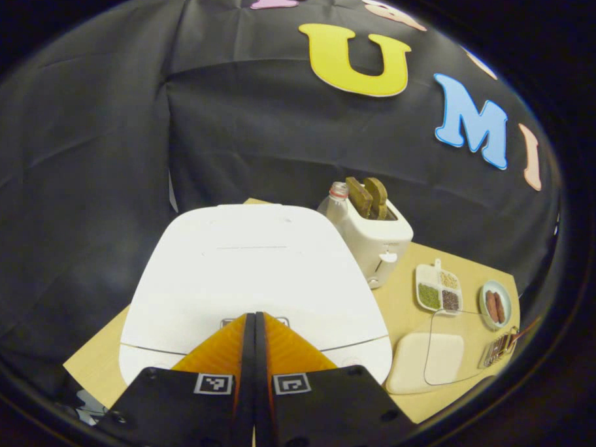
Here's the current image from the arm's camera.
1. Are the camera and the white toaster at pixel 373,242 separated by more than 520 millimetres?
no
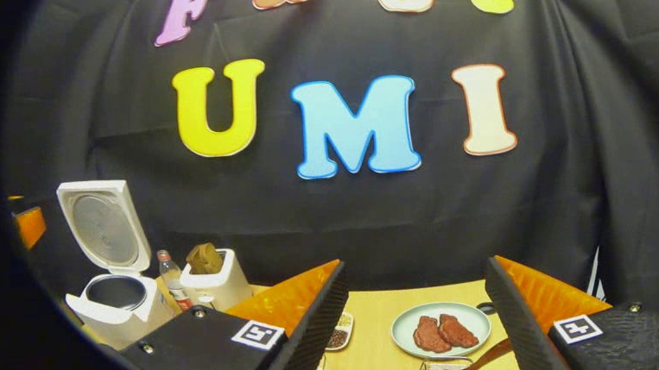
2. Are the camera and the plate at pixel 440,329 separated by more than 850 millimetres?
no
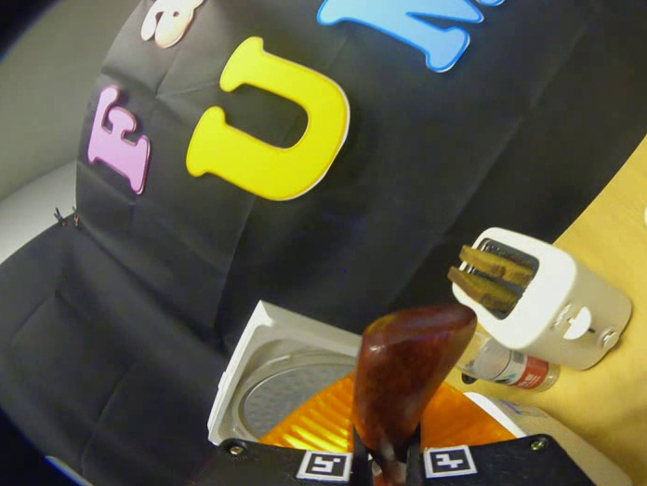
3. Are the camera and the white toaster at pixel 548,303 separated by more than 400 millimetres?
no
